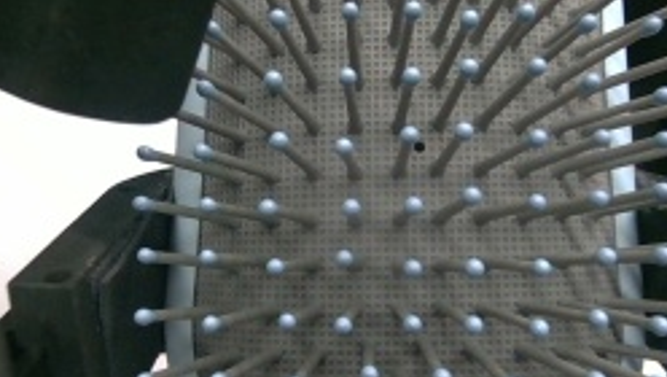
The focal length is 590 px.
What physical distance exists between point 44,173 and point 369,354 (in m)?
0.257

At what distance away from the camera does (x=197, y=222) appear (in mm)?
84

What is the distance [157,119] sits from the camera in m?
0.056

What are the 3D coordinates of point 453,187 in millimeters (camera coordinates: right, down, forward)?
(17, 0, 85)

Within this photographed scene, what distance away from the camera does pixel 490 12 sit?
83 millimetres

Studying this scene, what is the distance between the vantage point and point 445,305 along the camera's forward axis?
8.0cm

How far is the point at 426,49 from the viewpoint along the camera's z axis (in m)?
0.087

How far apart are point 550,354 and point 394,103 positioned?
41mm

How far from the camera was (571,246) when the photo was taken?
0.083 metres

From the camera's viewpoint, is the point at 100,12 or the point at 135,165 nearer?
the point at 100,12

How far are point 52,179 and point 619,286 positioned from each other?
27.1cm

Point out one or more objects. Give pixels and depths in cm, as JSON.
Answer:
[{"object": "bristles", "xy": [412, 206], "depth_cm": 7.9}]

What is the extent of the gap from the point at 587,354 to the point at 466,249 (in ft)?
0.069

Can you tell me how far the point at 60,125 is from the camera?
32.8 centimetres

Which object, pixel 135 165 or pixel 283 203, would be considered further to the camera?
pixel 135 165

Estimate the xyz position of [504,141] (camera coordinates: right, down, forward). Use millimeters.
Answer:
(25, -7, 86)

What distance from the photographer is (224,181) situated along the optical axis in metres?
0.083
